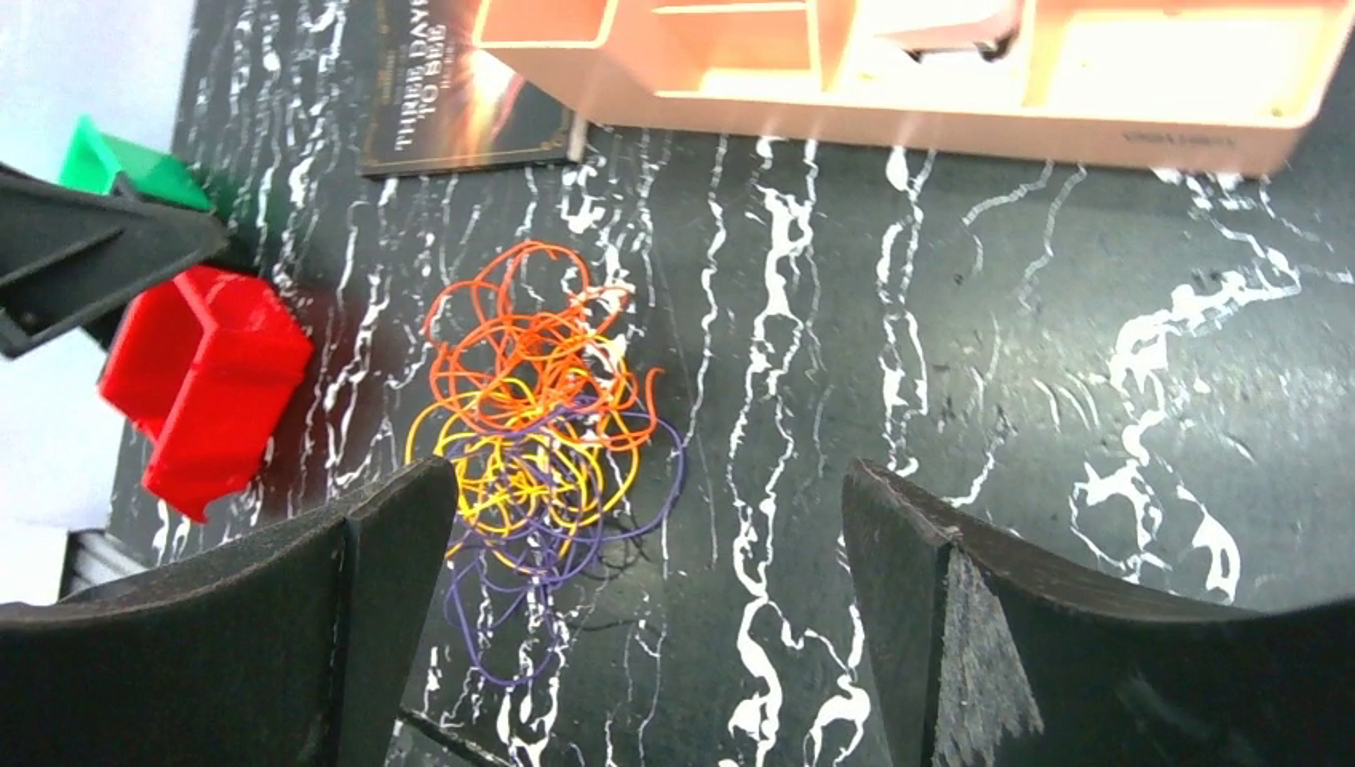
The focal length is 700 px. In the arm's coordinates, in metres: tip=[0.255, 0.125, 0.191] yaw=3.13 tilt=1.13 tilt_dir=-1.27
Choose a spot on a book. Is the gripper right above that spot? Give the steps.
Book: at (464, 119)
Spot straight below the gripper: (881, 487)
Gap right in the image ≈ -0.256 m
Gap up in the image ≈ 0.245 m
Image right, in the arm's axes = (cos(yaw), sin(yaw)) = (cos(3.13), sin(3.13)) = (-1.000, 0.012)
Image up, in the arm's axes = (-sin(yaw), cos(yaw)) = (-0.012, -1.000)
Move = gap right × image right + gap up × image up = -0.256 × (-1.000, 0.012) + 0.245 × (-0.012, -1.000) = (0.253, -0.248) m
Target = tip + move = (0.255, 0.125) + (0.253, -0.248) = (0.508, -0.123) m
Length of the move = √(0.253² + (-0.248)²) = 0.354 m
Lined up (within 0.02 m)? 0.354 ≥ 0.02, so no
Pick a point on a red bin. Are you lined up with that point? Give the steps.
Red bin: at (210, 355)
Spot straight below the gripper: (881, 487)
Gap right in the image ≈ -0.427 m
Gap up in the image ≈ 0.095 m
Image right, in the arm's axes = (cos(yaw), sin(yaw)) = (cos(3.13), sin(3.13)) = (-1.000, 0.012)
Image up, in the arm's axes = (-sin(yaw), cos(yaw)) = (-0.012, -1.000)
Move = gap right × image right + gap up × image up = -0.427 × (-1.000, 0.012) + 0.095 × (-0.012, -1.000) = (0.426, -0.100) m
Target = tip + move = (0.255, 0.125) + (0.426, -0.100) = (0.681, 0.025) m
Length of the move = √(0.426² + (-0.100)²) = 0.438 m
Lined up (within 0.02 m)? 0.438 ≥ 0.02, so no
